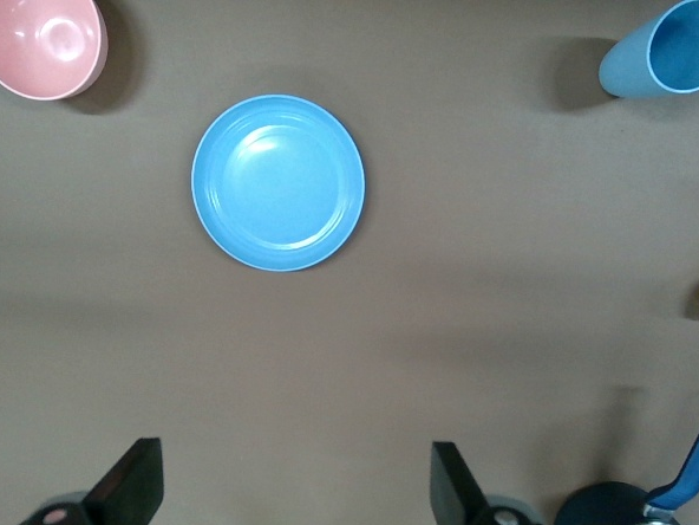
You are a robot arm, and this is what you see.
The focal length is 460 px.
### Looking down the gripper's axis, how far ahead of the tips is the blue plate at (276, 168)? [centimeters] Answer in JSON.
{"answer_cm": 39.4}

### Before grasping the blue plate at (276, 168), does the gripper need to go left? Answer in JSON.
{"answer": true}

